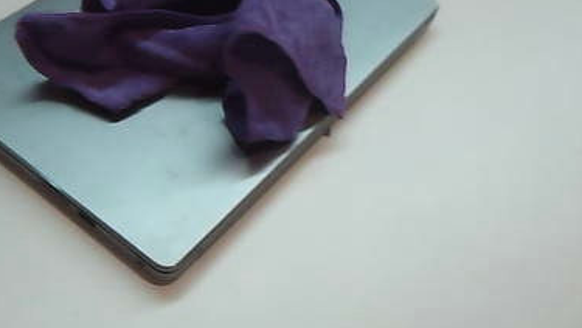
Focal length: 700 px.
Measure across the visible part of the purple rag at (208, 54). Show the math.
True size ≈ 20.0 cm
Endpoints: (41, 72), (341, 40)
Size in the image = √((341 - 41)² + (72 - 40)²) = 302 px
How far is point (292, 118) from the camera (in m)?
0.449
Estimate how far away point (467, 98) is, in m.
0.527
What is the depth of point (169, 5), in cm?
47.3
